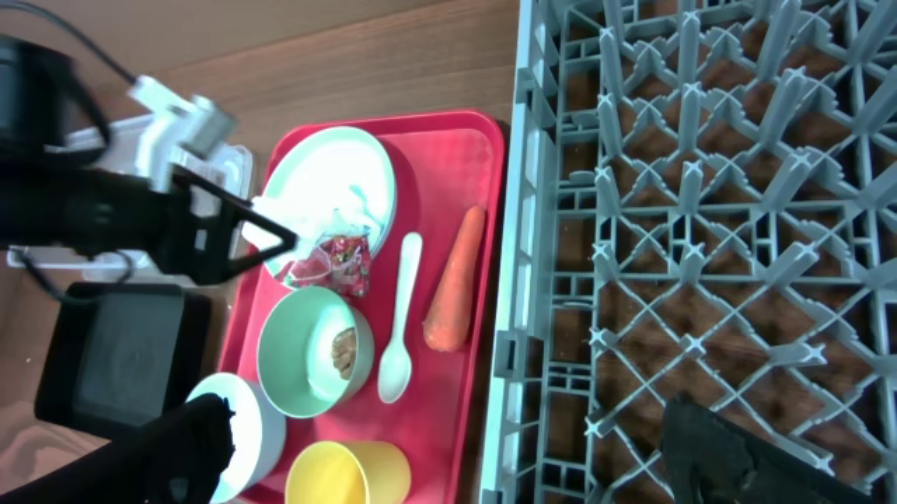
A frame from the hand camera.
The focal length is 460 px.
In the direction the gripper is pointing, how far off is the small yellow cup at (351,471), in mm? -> 186 mm.
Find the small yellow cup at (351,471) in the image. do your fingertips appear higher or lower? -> Higher.
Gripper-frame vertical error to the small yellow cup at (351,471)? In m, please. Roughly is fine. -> 0.24 m down.
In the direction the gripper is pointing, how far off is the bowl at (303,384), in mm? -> 281 mm.
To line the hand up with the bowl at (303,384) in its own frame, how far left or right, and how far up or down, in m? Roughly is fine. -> 0.14 m to the left / 0.23 m down.
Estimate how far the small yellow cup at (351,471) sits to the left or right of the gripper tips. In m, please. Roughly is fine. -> 0.08 m to the left.
